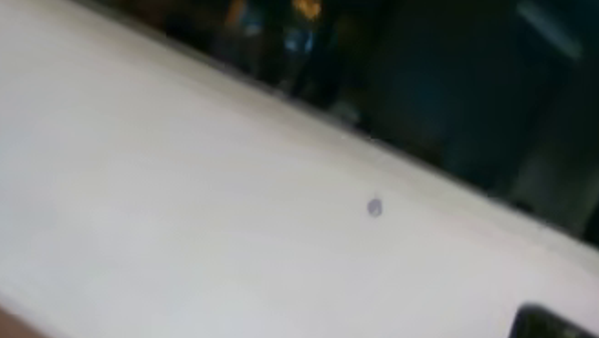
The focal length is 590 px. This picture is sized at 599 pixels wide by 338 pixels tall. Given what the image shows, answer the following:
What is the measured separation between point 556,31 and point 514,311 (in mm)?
301

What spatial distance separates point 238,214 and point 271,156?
0.255 ft

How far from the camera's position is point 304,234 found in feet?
2.246

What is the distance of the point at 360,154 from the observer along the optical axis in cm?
67.4

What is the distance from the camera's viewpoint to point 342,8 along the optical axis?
0.686 meters

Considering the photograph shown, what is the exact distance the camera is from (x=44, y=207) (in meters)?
0.711

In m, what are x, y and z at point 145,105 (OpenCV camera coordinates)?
(-0.185, -0.076, 0.690)

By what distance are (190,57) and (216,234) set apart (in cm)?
21.2

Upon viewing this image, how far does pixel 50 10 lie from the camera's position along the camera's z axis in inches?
27.29

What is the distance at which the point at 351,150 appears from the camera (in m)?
0.674

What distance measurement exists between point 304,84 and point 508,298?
0.316 m

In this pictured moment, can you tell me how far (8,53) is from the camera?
70.2cm

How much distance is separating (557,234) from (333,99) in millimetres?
274

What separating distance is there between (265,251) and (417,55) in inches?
11.02

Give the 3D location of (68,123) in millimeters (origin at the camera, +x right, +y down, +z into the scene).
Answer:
(-285, -56, 700)

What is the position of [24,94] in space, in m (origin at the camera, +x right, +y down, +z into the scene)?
(-0.346, -0.093, 0.703)

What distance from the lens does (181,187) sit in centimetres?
69.3

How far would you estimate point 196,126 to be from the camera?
27.03 inches
